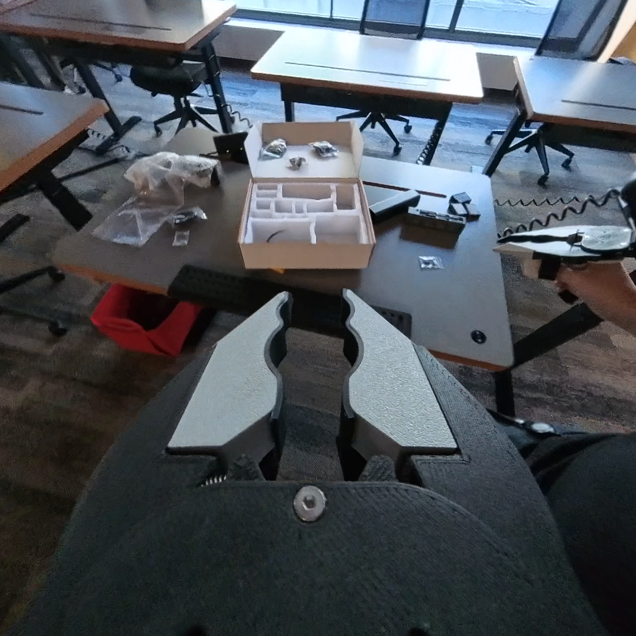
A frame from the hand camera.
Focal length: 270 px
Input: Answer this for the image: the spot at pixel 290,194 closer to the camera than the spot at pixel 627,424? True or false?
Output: True.
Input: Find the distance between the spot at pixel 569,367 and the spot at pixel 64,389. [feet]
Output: Somewhere around 8.1 ft.
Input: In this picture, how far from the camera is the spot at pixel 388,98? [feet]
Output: The spot at pixel 388,98 sits about 4.8 ft away.
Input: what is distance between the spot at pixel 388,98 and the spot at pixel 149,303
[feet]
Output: It's about 5.5 ft.
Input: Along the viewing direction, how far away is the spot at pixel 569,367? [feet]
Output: That's 4.4 ft.
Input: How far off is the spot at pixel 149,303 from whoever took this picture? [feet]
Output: Depth: 4.5 ft.
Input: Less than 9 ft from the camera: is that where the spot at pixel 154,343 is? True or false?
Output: True.
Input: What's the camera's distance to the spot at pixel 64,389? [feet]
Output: It's 4.1 ft away.
